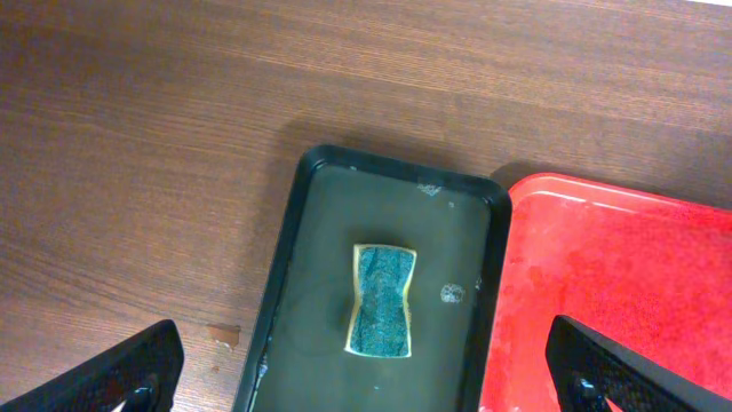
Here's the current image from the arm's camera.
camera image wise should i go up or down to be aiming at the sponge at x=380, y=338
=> down
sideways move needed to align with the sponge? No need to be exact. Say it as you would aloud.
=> right twelve millimetres
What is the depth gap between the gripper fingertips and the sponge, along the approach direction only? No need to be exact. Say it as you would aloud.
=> one hundred fifty-six millimetres
